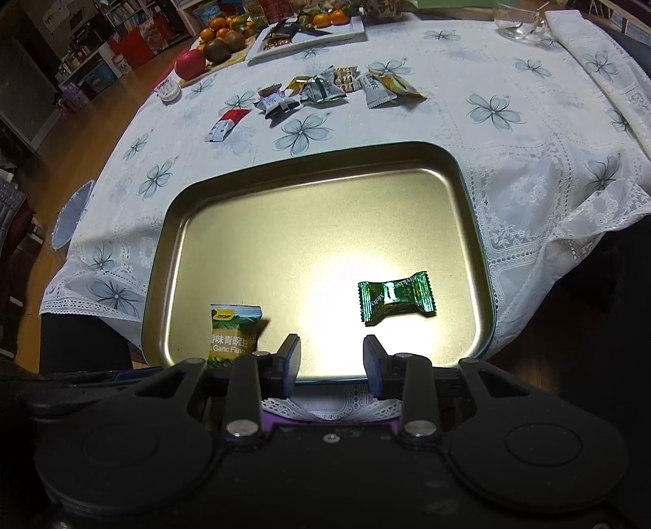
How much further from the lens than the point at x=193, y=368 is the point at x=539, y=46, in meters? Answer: around 0.285 m
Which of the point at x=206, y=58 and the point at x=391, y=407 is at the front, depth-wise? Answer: the point at x=391, y=407
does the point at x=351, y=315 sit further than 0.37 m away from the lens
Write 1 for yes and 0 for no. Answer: 0
